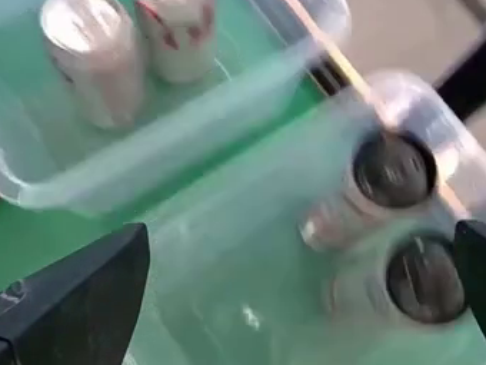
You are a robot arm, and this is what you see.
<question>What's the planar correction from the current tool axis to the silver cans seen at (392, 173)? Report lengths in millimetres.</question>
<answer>right: 63, then down: 45</answer>
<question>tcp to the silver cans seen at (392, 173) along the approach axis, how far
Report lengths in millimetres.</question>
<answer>166</answer>
